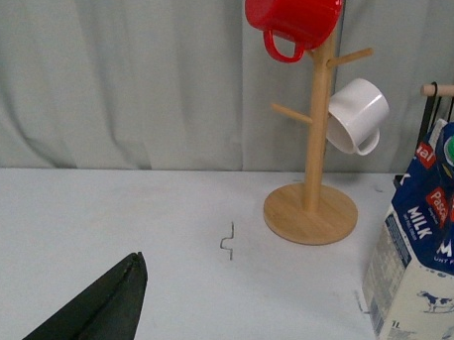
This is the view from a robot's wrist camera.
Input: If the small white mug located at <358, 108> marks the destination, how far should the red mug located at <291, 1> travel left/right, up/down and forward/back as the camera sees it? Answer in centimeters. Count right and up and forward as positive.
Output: (8.4, -7.4, 11.3)
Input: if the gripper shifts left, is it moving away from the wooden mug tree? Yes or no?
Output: yes
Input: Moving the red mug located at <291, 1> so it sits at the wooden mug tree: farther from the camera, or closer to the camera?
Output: farther
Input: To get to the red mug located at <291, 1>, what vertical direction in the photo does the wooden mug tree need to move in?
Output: up
